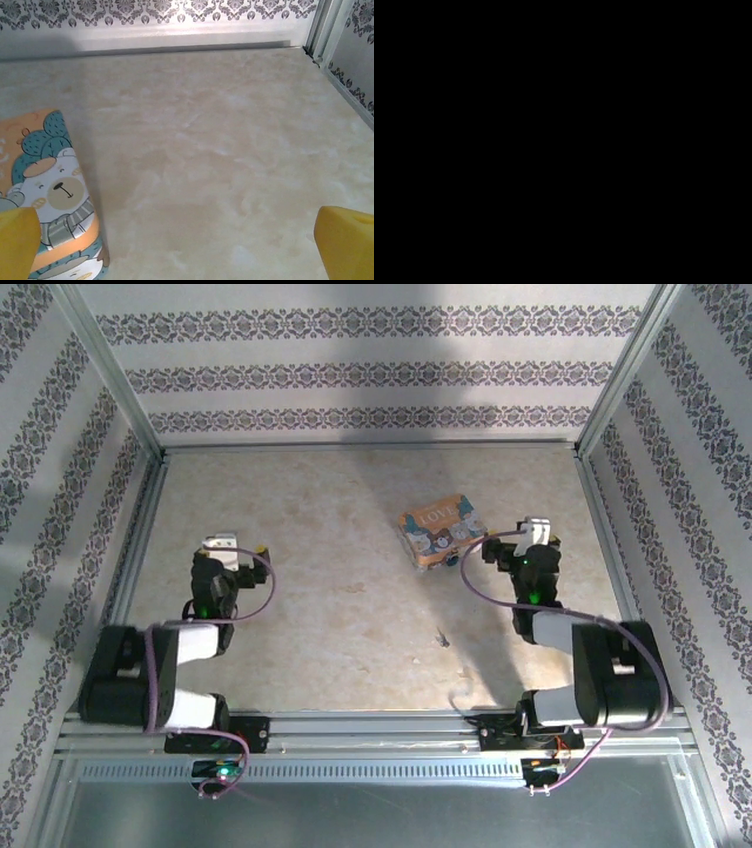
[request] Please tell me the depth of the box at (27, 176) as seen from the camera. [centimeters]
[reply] 18.7 cm
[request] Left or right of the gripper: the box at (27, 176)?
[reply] left
